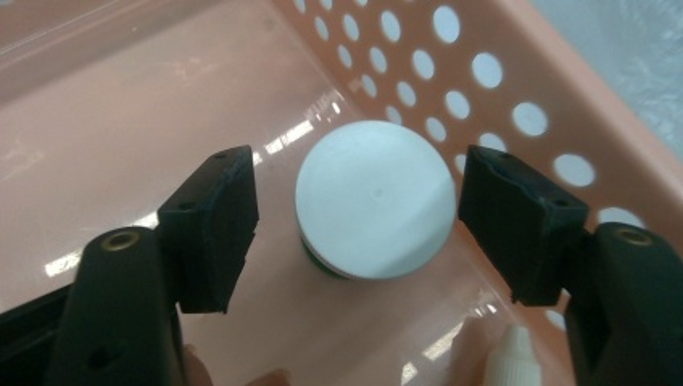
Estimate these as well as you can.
Q: At what distance from the camera does pixel (219, 296) appear in m? Roughly is fine. Digits only.
A: 0.07
Q: Find the distance between the holed wall seen at (501, 73) and the camera. (in m) Roughly is fine. Digits only.
A: 0.08
Q: Between pixel (476, 142) and pixel (595, 287), which is nearer the lens?
A: pixel (595, 287)
Q: checking depth order, pixel (553, 209) or pixel (466, 100) nearer the camera?
A: pixel (553, 209)
Q: Report the depth value at the round white-capped jar seen at (371, 211). (in m) Roughly is fine. Digits only.
A: 0.08
Q: Pixel (224, 195) — depth in m? Roughly is fine. Digits only.
A: 0.07
